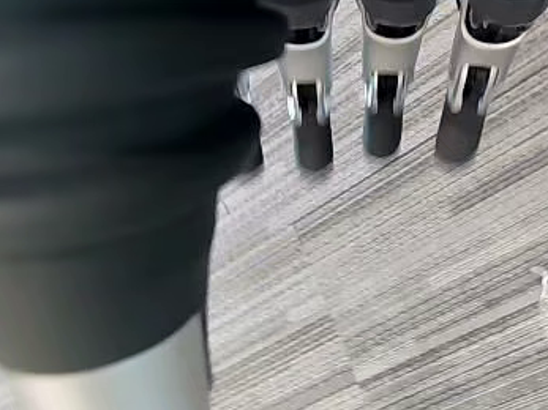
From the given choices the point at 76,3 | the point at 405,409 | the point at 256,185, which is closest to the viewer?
the point at 76,3

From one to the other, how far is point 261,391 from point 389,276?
0.28 m

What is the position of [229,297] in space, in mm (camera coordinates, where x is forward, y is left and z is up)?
(785, 66, -146)

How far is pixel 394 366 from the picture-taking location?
628 millimetres

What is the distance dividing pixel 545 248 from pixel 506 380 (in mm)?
168

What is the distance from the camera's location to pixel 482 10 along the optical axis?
0.11 m

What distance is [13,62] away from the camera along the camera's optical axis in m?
0.04

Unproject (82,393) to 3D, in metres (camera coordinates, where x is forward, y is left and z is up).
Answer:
(0.057, 0.020, -0.020)

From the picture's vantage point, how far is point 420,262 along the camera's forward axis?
0.61 metres

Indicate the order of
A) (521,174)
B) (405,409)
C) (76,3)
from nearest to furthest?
1. (76,3)
2. (521,174)
3. (405,409)

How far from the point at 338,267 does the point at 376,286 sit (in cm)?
6.2

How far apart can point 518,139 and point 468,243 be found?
5.59 inches

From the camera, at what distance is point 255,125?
0.07 meters

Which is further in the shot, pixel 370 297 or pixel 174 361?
pixel 370 297

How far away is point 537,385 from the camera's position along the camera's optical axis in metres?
0.53

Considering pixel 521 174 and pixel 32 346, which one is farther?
pixel 521 174

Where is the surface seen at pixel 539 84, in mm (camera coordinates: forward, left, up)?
(521, -313, 143)

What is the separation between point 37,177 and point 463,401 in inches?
25.13

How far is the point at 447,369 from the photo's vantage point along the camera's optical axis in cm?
58.8

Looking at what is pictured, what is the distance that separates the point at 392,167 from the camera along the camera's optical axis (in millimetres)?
629

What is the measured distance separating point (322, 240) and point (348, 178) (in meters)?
0.10

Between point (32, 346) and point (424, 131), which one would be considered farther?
point (424, 131)

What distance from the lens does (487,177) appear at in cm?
55.7
